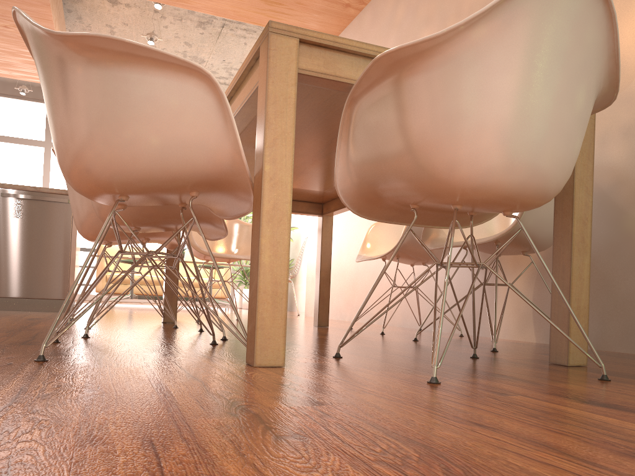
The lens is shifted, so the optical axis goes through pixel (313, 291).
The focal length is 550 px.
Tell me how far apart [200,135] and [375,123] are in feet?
1.42

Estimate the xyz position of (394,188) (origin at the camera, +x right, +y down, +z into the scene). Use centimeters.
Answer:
(21, -27, 142)

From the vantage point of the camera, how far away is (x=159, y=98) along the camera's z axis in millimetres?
1281

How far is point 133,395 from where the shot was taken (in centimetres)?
84

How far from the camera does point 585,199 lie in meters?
1.63

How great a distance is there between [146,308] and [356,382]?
5294 millimetres

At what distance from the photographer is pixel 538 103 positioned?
1193 millimetres

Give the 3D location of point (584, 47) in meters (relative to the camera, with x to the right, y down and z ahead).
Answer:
(0.60, -0.54, 1.21)

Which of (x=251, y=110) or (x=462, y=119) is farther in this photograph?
(x=251, y=110)

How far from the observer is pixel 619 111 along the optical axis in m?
2.38

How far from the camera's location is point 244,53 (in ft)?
23.7

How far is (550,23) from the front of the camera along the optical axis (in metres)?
1.15

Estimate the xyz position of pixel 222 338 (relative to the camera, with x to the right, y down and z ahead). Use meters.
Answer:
(-0.34, 0.18, 2.05)

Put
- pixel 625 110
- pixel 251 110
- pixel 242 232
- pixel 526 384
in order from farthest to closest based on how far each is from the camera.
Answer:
pixel 242 232
pixel 625 110
pixel 251 110
pixel 526 384

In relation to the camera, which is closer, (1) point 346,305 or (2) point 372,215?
(2) point 372,215

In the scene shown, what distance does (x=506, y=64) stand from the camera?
1.16 m

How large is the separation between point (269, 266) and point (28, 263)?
3.27m

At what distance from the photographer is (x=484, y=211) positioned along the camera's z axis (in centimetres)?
142

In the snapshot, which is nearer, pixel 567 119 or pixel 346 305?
pixel 567 119

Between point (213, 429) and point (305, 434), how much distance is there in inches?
4.3

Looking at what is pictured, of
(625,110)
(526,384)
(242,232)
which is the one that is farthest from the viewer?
(242,232)

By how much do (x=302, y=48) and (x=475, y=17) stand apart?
41 cm

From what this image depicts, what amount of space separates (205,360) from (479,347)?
130 cm
